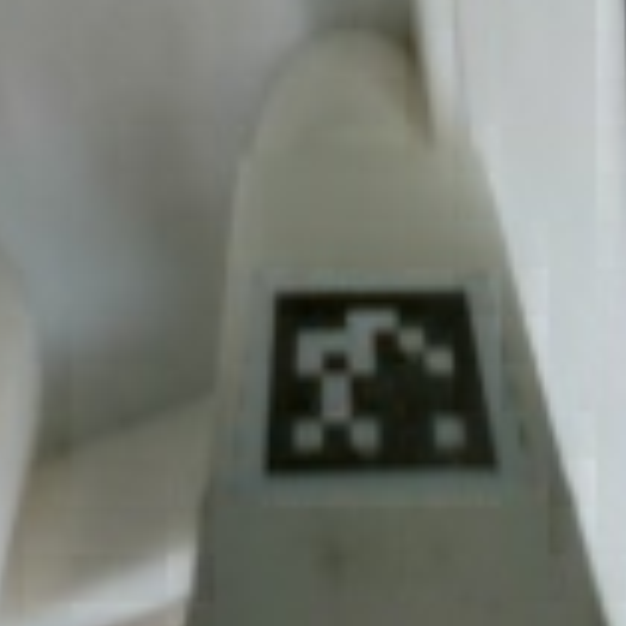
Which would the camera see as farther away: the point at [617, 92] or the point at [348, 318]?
point at [617, 92]
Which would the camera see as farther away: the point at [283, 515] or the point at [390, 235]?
point at [390, 235]
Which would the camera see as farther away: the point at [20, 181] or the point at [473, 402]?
point at [20, 181]
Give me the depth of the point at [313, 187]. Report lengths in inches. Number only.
3.9
